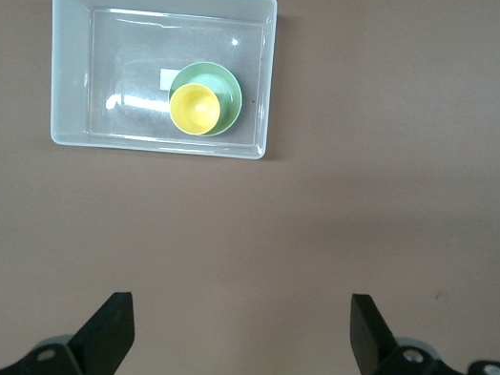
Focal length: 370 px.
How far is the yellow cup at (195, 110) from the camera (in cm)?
57.3
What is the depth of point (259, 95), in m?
0.648
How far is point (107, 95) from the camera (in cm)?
63.6
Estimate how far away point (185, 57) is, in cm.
63.5
